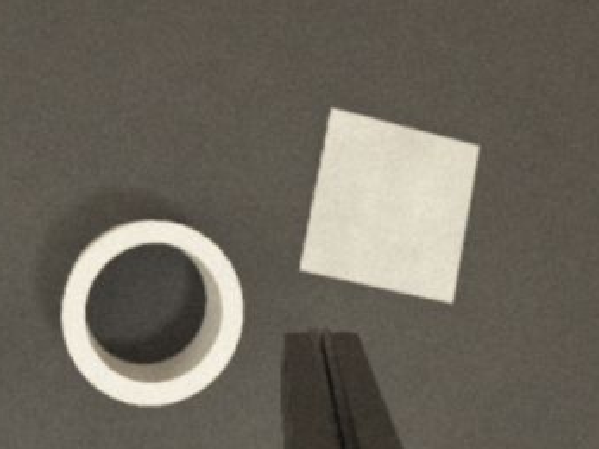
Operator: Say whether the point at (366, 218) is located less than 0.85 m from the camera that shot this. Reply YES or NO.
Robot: YES
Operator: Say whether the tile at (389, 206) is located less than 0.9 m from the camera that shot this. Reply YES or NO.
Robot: YES
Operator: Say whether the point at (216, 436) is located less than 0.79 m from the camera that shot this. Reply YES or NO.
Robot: YES
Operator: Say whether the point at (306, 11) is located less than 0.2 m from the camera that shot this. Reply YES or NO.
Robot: NO
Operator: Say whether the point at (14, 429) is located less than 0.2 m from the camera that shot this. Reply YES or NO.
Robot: NO
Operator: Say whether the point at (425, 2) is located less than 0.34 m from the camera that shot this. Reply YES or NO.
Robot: NO
